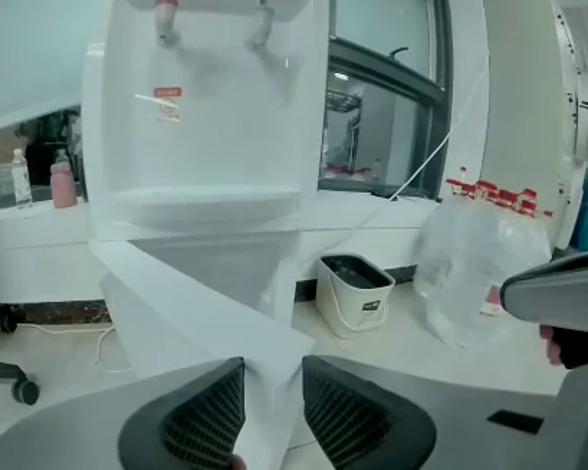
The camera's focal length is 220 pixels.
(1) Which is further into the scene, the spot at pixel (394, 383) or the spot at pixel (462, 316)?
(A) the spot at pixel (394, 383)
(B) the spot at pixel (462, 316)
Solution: (B) the spot at pixel (462, 316)
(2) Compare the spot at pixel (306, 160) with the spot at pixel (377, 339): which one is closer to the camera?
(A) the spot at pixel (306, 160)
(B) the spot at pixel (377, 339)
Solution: (A) the spot at pixel (306, 160)
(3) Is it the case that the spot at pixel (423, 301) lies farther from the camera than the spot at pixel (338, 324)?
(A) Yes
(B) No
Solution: (A) Yes
